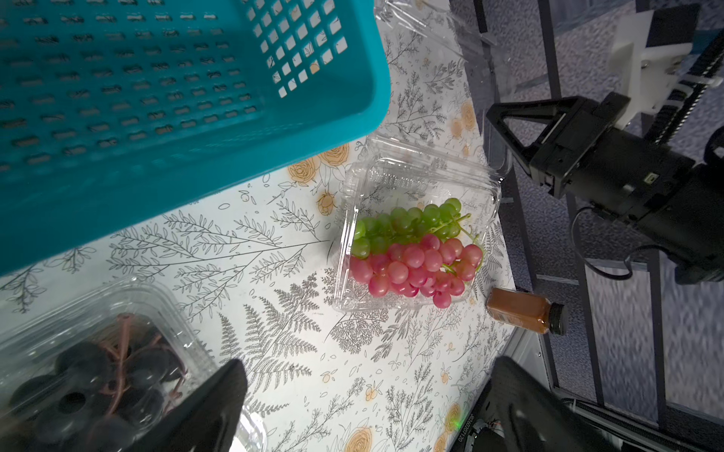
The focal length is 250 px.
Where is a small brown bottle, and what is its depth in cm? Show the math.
Position in the image: (525, 310)
Edges: (522, 328), (532, 294)
Size in pixels = sqrt((532 - 522)**2 + (328 - 294)**2) = 35 px
Physical size ~ 5.3 cm
Depth = focal length * physical size / size in pixels = 250 * 5.3 / 35 = 37.9 cm
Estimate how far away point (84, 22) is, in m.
0.149
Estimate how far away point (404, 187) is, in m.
0.318
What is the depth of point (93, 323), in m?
0.154
